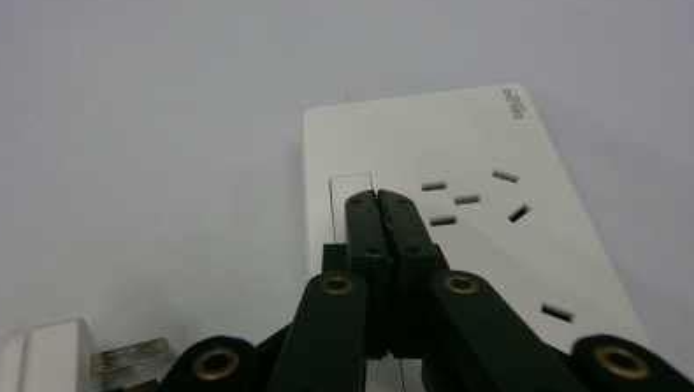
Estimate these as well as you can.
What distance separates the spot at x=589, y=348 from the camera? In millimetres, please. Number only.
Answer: 57
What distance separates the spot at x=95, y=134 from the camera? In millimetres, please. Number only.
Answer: 182
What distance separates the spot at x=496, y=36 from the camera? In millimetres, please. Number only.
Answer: 197
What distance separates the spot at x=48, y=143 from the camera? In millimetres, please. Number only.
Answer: 181
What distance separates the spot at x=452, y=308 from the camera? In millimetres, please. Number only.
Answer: 63
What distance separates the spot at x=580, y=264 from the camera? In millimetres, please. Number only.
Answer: 106
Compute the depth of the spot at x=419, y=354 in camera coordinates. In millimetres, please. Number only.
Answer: 78
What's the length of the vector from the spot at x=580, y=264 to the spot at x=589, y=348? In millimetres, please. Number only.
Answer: 57
